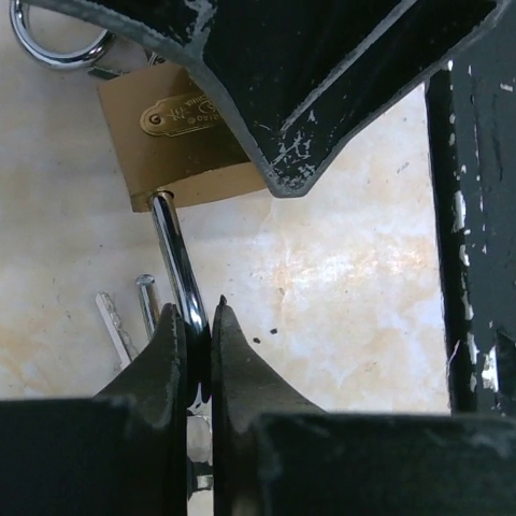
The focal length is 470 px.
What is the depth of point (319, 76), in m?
0.11
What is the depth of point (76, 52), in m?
0.18
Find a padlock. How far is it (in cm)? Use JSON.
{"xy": [181, 140], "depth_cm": 14.2}
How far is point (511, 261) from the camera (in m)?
0.18
